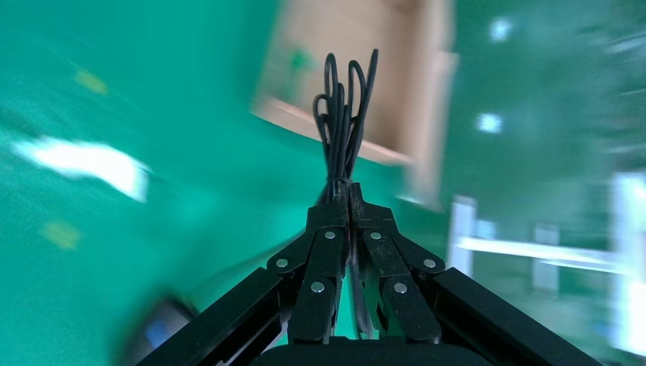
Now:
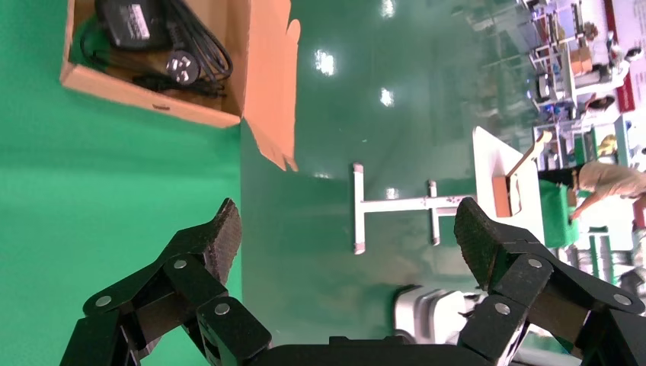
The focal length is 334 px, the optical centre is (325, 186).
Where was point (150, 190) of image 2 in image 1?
hidden
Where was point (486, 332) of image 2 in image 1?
on the gripper
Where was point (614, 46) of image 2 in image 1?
out of view
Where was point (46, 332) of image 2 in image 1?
hidden
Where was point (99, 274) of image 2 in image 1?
hidden
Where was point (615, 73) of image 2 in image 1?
out of view
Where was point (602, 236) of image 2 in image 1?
out of view
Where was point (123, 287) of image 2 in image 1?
on the gripper
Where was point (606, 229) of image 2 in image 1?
out of view
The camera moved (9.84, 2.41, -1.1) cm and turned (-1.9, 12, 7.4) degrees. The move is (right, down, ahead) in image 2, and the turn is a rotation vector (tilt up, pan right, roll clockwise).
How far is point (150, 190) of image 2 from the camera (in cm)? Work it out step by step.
In image 1: hidden, so can't triangulate
Depth ≈ 37.8 cm
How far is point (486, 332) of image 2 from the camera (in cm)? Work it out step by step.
In image 1: it moves with the camera, so can't triangulate
Depth ≈ 7.3 cm
